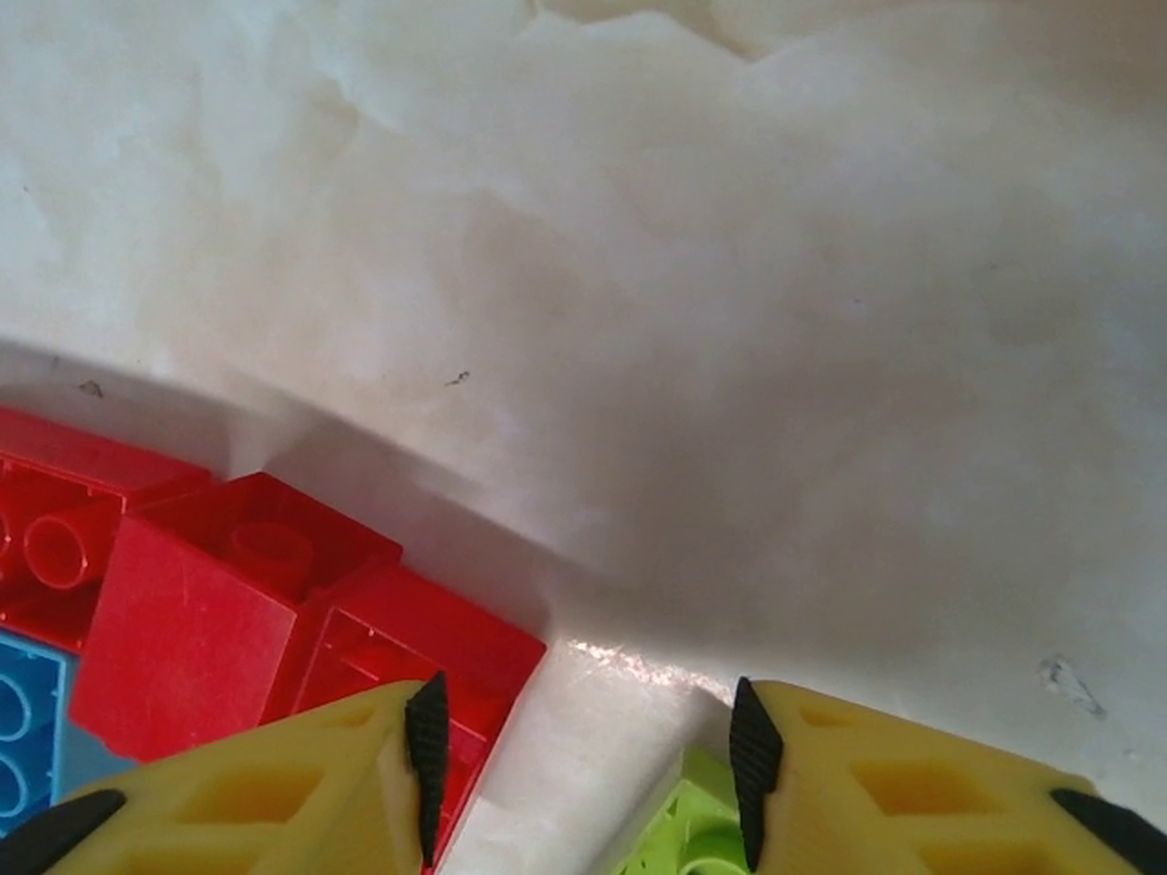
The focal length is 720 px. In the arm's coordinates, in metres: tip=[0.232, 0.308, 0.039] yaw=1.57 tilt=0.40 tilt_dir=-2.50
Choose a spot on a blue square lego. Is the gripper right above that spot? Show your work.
Blue square lego: pixel (50, 757)
Where the gripper would land: (631, 628)
Offset right in the image: about -0.103 m
Offset up in the image: about -0.026 m
Image right, in the arm's axes = (cos(yaw), sin(yaw)) = (cos(1.57), sin(1.57)) = (0.001, 1.000)
Image up, in the arm's axes = (-sin(yaw), cos(yaw)) = (-1.000, 0.001)
Move = offset right * image right + offset up * image up = -0.103 * (0.001, 1.000) + (-0.026) * (-1.000, 0.001) = (0.026, -0.103) m
New position = tip + move = (0.232, 0.308) + (0.026, -0.103) = (0.258, 0.205) m
Distance to move = sqrt(0.026^2 + (-0.103)^2) = 0.106 m
Lined up (within 0.02 m)? 0.106 >= 0.02, so no
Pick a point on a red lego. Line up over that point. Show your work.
Red lego: pixel (70, 482)
Where the gripper would land: (631, 628)
Offset right in the image: about -0.090 m
Offset up in the image: about 0.026 m
Image right, in the arm's axes = (cos(yaw), sin(yaw)) = (cos(1.57), sin(1.57)) = (0.001, 1.000)
Image up, in the arm's axes = (-sin(yaw), cos(yaw)) = (-1.000, 0.001)
Move = offset right * image right + offset up * image up = -0.090 * (0.001, 1.000) + 0.026 * (-1.000, 0.001) = (-0.026, -0.090) m
New position = tip + move = (0.232, 0.308) + (-0.026, -0.090) = (0.206, 0.218) m
Distance to move = sqrt((-0.026)^2 + (-0.090)^2) = 0.094 m
Lined up already (within 0.02 m)? 0.094 >= 0.02, so no
